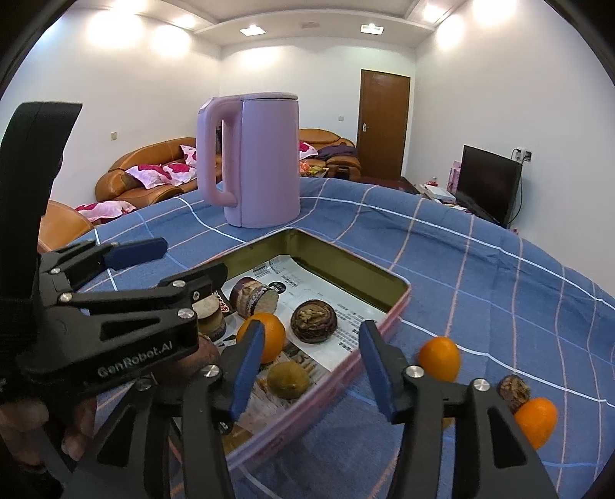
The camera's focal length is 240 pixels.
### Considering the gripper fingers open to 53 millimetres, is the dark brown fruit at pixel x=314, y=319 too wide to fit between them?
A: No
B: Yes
A

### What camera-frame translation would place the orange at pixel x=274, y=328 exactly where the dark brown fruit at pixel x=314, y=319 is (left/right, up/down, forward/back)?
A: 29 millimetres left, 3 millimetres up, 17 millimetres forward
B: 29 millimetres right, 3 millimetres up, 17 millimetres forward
B

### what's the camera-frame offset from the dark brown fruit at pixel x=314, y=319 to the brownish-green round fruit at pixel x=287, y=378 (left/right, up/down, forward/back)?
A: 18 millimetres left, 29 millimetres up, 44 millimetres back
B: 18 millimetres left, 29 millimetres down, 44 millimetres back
B

